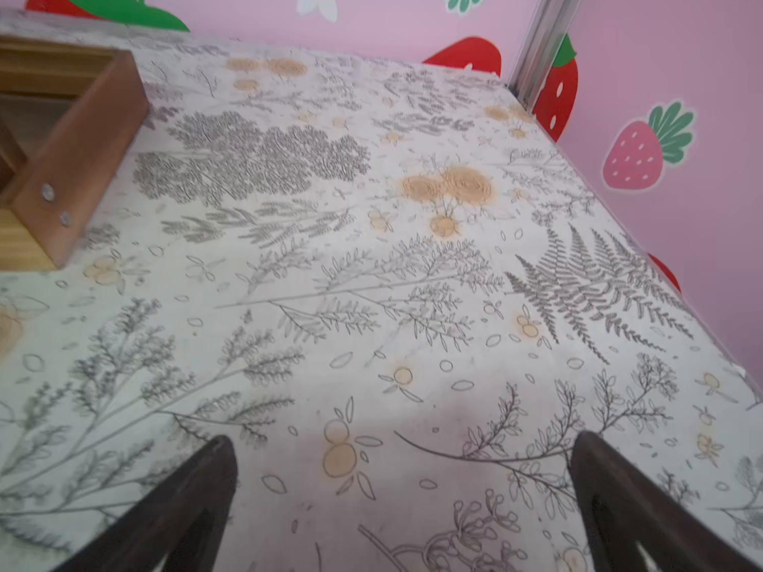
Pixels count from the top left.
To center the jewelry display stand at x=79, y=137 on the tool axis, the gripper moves 17.0 cm to the left and 6.2 cm up.
